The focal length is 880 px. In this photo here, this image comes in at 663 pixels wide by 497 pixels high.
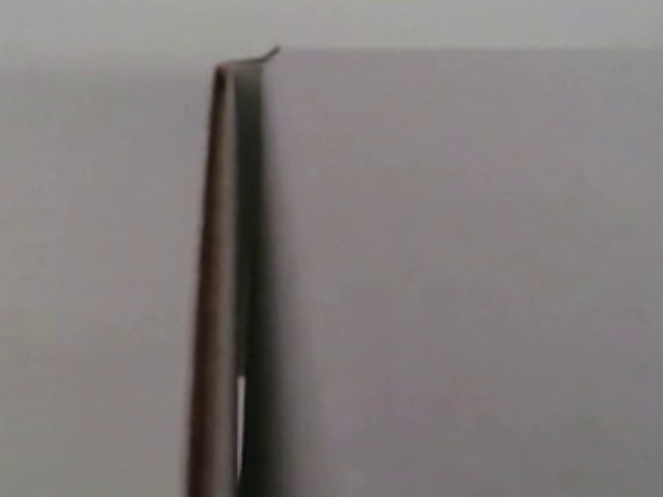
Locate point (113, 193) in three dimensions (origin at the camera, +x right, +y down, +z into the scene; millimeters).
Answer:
(-57, -14, 224)

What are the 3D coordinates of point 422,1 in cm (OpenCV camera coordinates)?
(2.9, -8.1, 29.4)

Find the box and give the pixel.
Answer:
(612,296)

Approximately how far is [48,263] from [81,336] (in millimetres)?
21

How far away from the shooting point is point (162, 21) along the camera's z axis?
25.3cm

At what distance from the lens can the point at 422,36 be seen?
0.941 feet

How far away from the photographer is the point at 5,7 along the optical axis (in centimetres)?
23.6

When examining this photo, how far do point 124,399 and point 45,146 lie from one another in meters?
0.070

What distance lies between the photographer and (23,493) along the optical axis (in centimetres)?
18.5

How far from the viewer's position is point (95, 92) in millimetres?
235

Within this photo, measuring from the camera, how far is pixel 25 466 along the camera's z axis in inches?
7.38

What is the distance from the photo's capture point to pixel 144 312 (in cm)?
21.3

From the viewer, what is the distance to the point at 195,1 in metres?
0.261
